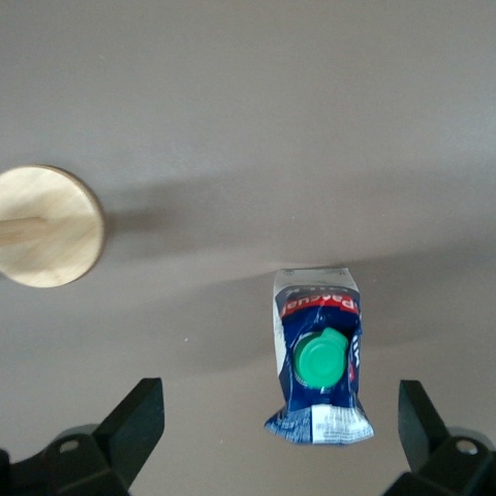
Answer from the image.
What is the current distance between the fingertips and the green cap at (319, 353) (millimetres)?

About 73 mm straight-line.

